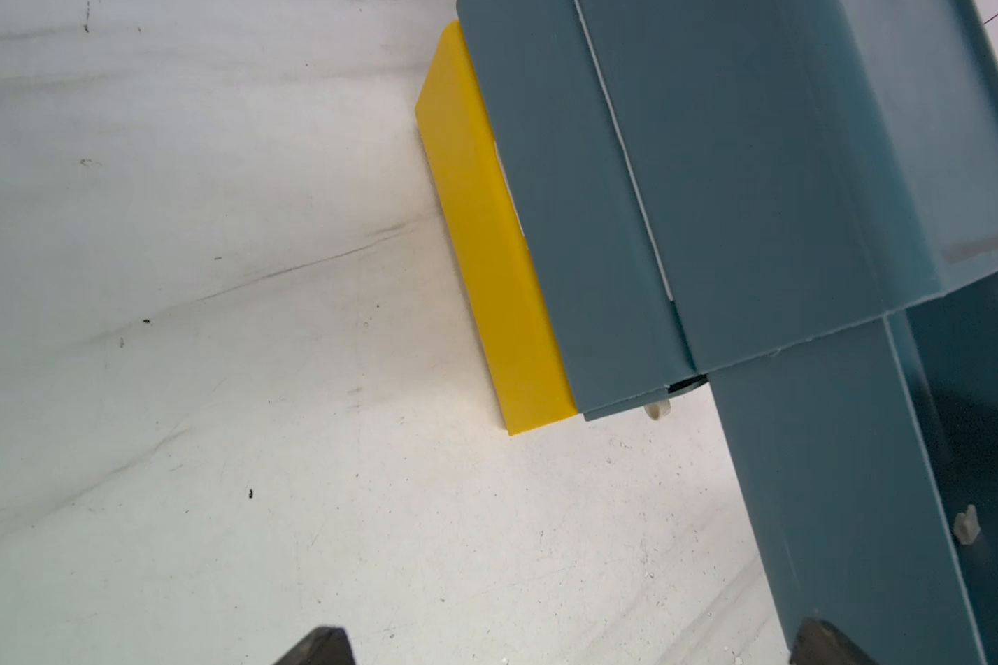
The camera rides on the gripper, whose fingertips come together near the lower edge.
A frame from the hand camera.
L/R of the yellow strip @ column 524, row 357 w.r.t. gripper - left
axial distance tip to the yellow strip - 16 cm
